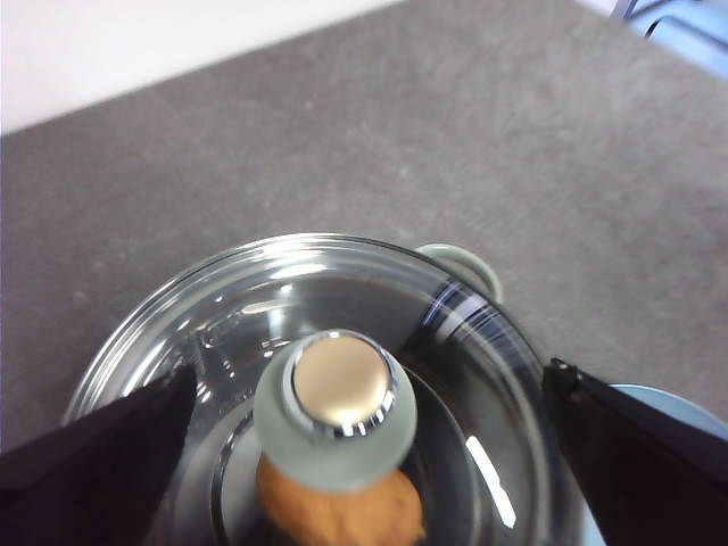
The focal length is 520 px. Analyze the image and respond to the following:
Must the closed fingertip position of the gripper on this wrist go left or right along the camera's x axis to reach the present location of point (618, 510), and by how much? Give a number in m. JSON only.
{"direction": "right", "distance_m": 0.049}

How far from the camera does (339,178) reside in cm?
55.0

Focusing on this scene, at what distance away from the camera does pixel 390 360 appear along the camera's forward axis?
0.728ft

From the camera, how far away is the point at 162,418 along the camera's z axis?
0.110m

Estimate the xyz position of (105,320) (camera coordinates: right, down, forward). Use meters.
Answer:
(-0.217, 0.038, 0.423)

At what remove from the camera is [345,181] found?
21.61 inches

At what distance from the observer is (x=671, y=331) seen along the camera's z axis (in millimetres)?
483

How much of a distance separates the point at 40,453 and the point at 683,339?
0.521 metres

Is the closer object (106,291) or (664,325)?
(106,291)

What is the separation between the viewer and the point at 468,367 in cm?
32.2

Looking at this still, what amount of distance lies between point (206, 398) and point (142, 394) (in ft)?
0.681

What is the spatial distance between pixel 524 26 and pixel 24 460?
0.865m

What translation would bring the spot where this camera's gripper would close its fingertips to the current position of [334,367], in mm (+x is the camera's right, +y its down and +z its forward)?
(-15, 12, 80)

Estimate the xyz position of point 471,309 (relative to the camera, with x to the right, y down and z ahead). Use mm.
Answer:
(61, 22, 315)

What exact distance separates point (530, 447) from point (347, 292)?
0.454 ft

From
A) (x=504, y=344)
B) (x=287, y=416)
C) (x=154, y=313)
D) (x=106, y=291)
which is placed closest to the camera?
(x=287, y=416)

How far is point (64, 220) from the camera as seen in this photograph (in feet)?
1.562

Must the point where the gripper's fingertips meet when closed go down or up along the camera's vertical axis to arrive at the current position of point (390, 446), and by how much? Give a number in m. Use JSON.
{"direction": "down", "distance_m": 0.047}

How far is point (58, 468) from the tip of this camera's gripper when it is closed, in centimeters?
7.1

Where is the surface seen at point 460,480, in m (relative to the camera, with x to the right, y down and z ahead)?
(0.055, 0.130, 0.325)

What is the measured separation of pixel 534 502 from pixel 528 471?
0.055ft

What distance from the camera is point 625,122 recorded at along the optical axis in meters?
0.671

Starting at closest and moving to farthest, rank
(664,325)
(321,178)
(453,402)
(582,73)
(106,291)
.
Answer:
(453,402) < (106,291) < (664,325) < (321,178) < (582,73)

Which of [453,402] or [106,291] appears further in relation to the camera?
[106,291]

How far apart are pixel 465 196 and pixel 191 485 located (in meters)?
0.387

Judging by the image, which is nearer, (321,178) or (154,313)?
(154,313)

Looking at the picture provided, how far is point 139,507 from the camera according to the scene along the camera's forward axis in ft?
0.340
